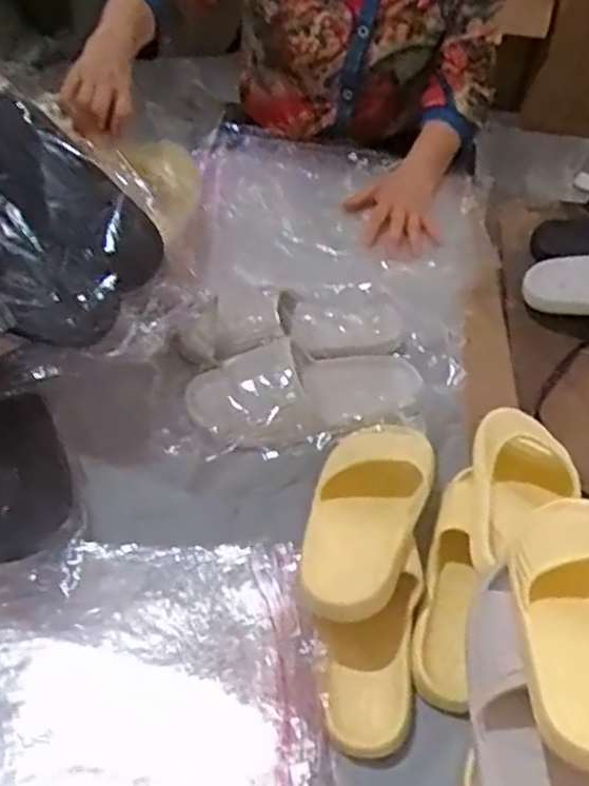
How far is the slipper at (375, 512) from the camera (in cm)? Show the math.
Edge pixels: (395, 425), (326, 619)
Physical span parallel to the image plane ≈ 19.8 cm
Span in pixels = √((395 − 326)² + (619 − 425)²) = 206 px
Focal length ≈ 770 px
Depth = focal length × physical span ÷ span in pixels = 770 × 19.8 ÷ 206 = 74.0 cm
